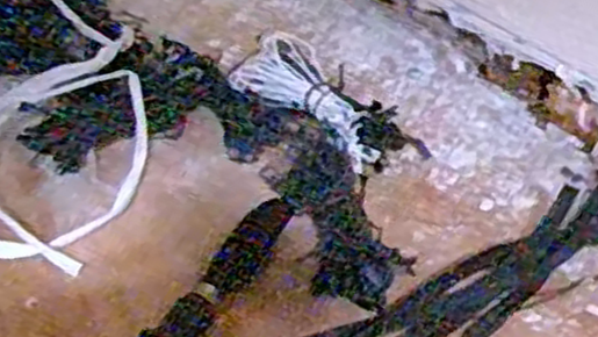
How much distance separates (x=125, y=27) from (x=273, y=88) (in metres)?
0.135

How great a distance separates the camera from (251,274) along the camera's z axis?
22.07 inches

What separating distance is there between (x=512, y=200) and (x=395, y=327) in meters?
0.152

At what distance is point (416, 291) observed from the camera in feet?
1.789

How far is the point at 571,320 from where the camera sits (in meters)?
0.535

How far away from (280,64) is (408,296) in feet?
0.725

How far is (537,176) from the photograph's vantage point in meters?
0.634

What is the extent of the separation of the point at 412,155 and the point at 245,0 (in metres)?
0.276

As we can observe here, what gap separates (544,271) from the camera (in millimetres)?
554

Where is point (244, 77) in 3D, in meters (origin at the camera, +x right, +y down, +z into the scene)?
(-0.041, -0.071, 0.676)

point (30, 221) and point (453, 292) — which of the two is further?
point (30, 221)

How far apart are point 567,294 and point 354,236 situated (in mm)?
144

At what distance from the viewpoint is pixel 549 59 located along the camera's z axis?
654mm

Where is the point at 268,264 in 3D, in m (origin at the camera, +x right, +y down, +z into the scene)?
(-0.019, 0.063, 0.566)

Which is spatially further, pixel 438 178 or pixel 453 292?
pixel 438 178

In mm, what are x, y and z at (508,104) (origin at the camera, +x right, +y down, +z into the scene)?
(174, -53, 698)

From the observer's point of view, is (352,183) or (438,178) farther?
(438,178)

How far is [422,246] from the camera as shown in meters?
0.585

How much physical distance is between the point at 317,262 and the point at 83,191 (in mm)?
191

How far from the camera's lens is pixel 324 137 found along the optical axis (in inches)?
24.24

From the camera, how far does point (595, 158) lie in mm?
637
